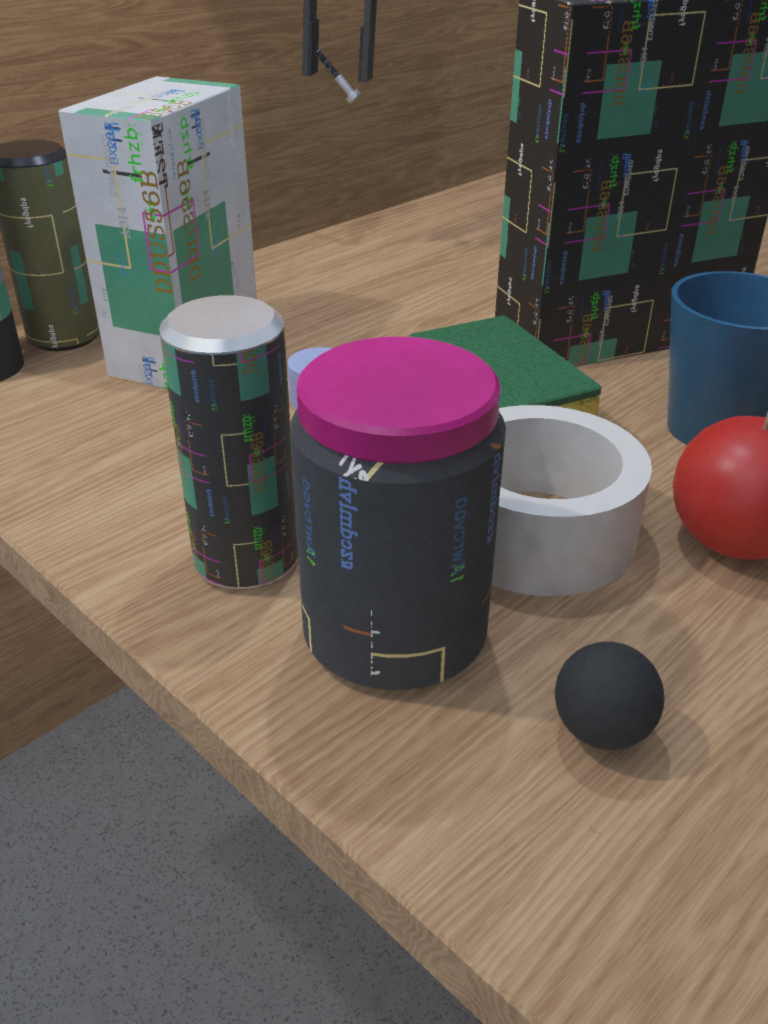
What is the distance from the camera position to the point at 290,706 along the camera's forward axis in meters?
0.401

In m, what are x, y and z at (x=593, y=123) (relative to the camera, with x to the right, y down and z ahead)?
(0.124, -0.230, 0.559)

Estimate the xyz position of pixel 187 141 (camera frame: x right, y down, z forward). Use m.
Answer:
(-0.117, -0.220, 0.561)

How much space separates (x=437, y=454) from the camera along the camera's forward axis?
0.339 meters

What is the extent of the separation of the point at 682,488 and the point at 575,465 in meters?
0.064

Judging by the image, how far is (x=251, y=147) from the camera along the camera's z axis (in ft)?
3.648

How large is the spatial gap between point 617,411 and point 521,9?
0.249 meters

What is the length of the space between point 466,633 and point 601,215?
327 mm

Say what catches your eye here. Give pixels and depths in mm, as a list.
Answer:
- can [45, 246]: 627 mm
- cup [717, 351]: 523 mm

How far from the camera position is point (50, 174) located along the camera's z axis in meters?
0.606

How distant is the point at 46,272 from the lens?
2.089ft

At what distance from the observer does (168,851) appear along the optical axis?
112.6 centimetres

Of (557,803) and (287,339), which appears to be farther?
(287,339)

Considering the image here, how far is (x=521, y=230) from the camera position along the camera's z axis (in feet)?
2.034

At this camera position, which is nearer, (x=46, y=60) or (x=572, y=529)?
(x=572, y=529)

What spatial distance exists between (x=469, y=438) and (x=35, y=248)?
1.357 feet

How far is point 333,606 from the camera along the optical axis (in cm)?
38.5

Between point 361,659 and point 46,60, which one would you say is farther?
point 46,60
